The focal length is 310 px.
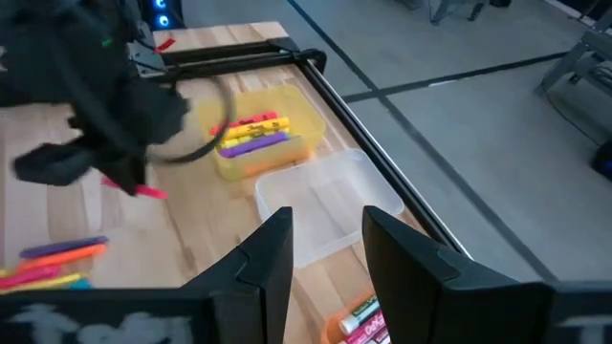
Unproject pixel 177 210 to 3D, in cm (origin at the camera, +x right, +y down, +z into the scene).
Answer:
(-18.2, 5.8, 44.6)

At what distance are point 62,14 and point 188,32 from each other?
58.3cm

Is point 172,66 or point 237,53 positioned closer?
point 172,66

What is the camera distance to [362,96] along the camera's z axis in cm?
216.6

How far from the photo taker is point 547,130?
229.2 cm

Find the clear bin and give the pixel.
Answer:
(326, 205)

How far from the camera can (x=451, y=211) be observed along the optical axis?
1658mm

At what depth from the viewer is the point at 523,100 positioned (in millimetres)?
2501

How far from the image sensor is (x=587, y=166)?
209.9 centimetres

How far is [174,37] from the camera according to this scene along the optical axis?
70.3cm

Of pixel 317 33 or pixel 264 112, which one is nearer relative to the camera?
pixel 264 112

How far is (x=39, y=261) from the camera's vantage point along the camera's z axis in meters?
0.365

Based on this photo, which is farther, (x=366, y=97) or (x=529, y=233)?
(x=366, y=97)

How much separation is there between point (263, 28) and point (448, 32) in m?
2.963

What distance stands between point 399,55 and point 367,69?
1.377 feet

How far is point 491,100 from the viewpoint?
2421 millimetres

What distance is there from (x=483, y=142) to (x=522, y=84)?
42.30 inches

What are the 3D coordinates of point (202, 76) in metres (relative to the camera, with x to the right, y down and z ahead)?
(-0.208, -0.189, 0.634)
